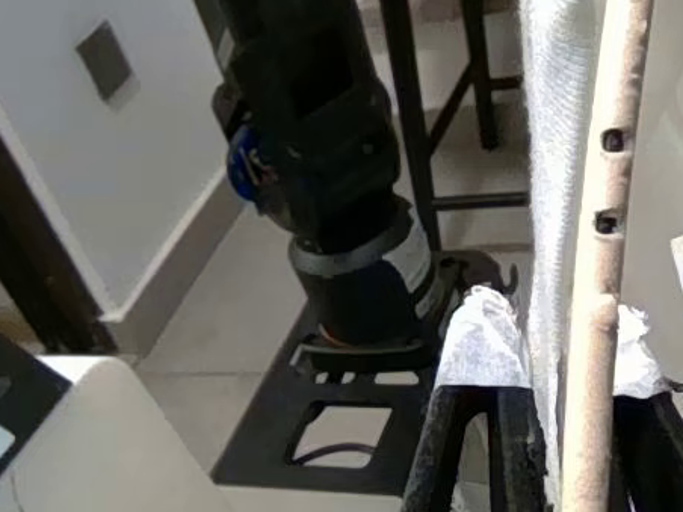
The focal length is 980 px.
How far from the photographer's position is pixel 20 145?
146.2 cm

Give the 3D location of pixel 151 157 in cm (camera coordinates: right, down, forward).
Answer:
(-31.5, -16.1, 173.4)

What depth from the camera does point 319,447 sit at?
2.003 ft

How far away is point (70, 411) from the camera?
0.330 metres

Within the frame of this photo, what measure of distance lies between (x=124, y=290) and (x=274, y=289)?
0.241 metres

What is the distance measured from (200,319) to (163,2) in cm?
55.0

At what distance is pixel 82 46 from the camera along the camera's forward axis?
1.588 m

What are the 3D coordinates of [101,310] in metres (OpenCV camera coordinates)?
(-0.375, 0.091, 1.606)

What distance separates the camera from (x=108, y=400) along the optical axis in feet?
1.129

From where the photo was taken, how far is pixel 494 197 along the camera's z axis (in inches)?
62.97

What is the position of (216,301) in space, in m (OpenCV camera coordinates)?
(-0.209, 0.082, 1.715)

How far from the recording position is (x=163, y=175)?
5.764 feet

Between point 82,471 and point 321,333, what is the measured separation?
1.169 feet

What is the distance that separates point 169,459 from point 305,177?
258 millimetres

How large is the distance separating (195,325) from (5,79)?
47.8 cm

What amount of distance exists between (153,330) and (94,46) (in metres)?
0.455

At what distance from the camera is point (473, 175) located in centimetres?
171.3

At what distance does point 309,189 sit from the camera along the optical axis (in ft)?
1.957
